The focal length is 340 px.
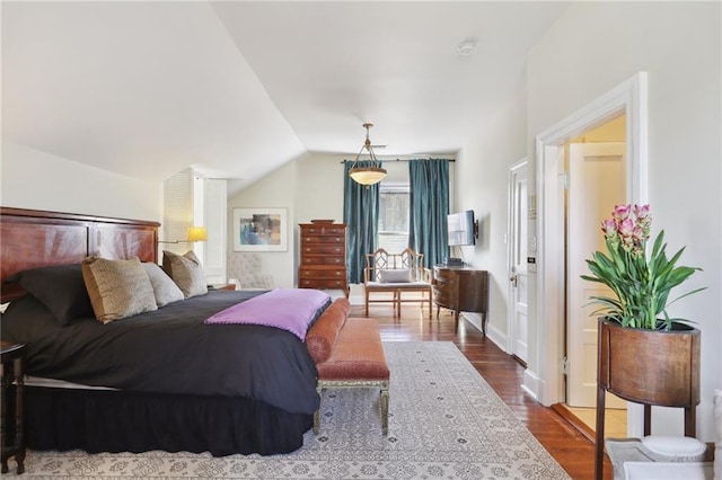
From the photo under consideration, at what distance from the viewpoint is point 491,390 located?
2922 millimetres

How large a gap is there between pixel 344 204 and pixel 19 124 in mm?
4766

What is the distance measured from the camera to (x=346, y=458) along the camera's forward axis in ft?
6.61

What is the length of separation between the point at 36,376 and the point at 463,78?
401 centimetres

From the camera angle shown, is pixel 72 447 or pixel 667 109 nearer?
pixel 667 109

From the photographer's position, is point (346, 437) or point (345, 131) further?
point (345, 131)

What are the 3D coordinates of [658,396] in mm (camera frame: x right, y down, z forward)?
(1131, 595, 1287)

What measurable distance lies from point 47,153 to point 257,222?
12.0 ft

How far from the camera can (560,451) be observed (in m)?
2.10

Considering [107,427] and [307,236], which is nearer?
[107,427]

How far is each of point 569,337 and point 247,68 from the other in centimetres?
359

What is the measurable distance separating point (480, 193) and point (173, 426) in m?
4.63

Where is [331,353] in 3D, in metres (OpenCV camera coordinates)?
(-0.20, 0.75, 2.25)

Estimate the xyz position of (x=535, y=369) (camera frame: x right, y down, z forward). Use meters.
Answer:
(1.44, 1.07, 2.80)

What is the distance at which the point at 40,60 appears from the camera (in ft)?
6.58

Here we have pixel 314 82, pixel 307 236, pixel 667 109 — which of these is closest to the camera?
pixel 667 109

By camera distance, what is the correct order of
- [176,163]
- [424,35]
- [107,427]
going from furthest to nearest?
[176,163] → [424,35] → [107,427]

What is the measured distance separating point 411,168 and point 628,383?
5.52 metres

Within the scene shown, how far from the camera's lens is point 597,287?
260 cm

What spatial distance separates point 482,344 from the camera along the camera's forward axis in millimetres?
4262

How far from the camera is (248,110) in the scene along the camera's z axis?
390cm

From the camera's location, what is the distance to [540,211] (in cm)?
268

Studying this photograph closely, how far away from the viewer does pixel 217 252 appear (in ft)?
17.0
